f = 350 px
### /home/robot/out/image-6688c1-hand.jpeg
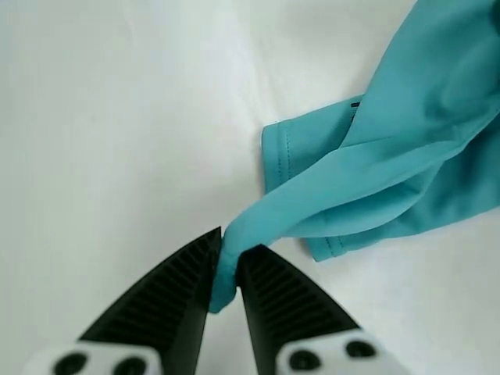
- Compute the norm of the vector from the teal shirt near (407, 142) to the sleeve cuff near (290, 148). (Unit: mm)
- 75 mm
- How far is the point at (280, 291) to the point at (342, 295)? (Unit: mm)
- 141 mm
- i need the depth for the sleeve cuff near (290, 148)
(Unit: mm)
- 236 mm
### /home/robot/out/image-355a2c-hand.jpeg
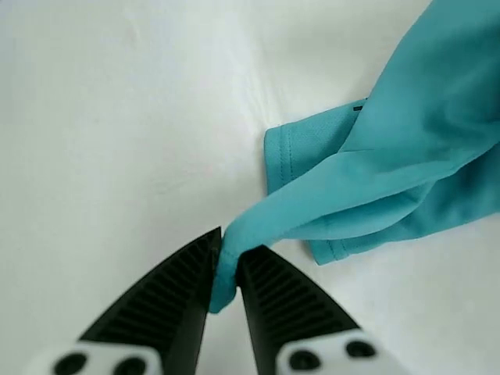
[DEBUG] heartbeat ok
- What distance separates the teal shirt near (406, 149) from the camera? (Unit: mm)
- 189 mm
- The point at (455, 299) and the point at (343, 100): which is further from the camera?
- the point at (343, 100)
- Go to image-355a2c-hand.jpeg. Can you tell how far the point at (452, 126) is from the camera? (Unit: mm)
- 181 mm
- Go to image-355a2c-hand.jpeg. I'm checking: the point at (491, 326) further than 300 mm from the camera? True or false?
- false
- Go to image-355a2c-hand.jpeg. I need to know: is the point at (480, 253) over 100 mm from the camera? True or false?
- true
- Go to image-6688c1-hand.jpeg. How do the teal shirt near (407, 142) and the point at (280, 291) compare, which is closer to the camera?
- the point at (280, 291)
